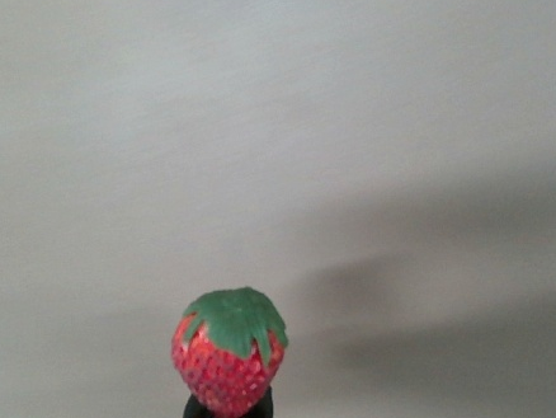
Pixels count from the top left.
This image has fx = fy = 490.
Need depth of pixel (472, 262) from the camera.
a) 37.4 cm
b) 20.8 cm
b)
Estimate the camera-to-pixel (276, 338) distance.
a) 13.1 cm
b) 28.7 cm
a)
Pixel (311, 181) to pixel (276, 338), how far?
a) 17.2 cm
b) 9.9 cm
b)
